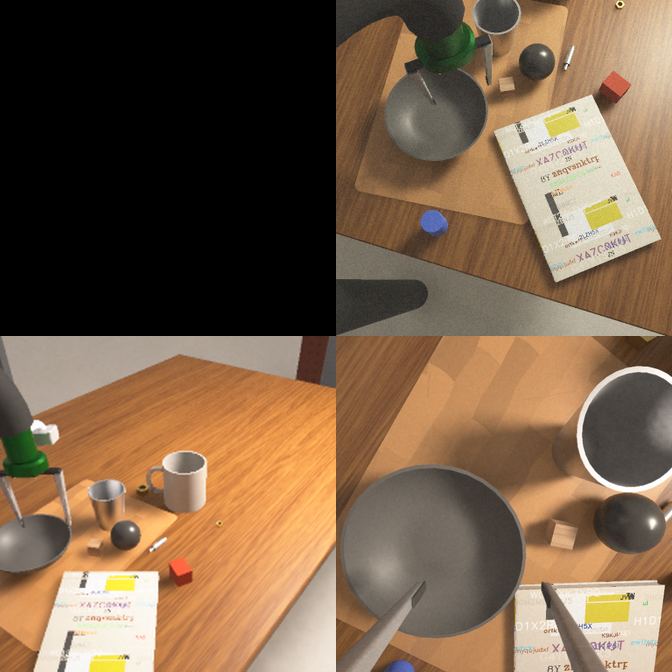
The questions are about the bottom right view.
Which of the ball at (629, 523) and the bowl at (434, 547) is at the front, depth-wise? In this photo, of the ball at (629, 523) and the bowl at (434, 547), the one closer to the camera is the ball.
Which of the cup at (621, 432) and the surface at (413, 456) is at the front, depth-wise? In this photo, of the cup at (621, 432) and the surface at (413, 456), the one closer to the camera is the cup at (621, 432).
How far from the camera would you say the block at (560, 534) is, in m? In this image, the depth of the block at (560, 534) is roughly 0.186 m.
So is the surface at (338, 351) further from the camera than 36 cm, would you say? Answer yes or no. No
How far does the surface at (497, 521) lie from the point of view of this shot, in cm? The estimated depth of the surface at (497, 521) from the camera is 18.7 cm.
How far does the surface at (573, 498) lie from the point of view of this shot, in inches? Relative to the camera, the surface at (573, 498) sits at a depth of 8.1 in.
